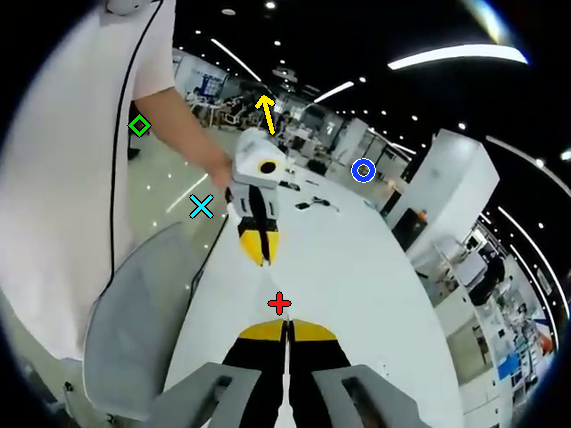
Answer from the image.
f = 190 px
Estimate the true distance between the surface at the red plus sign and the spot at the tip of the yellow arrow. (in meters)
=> 6.12 m.
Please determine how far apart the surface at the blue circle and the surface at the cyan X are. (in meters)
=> 5.38 m.
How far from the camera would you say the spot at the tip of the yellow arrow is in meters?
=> 4.80 m.
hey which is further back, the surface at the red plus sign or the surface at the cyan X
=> The surface at the cyan X.
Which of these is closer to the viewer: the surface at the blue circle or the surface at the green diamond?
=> The surface at the green diamond.
